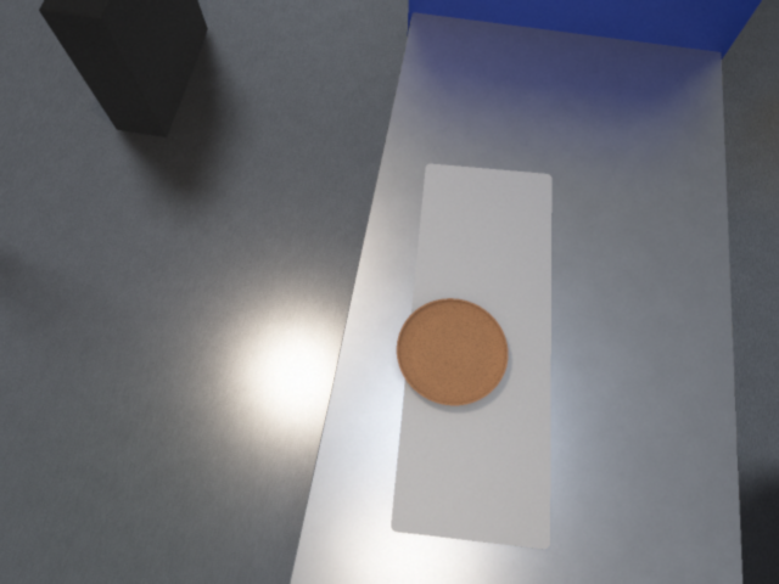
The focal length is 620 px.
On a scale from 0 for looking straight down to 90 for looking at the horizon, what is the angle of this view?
About 23 degrees.
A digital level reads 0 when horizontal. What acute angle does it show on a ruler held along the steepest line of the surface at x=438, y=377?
About 0 degrees.
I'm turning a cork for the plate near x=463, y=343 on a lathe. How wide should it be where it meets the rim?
About 0.18 m.
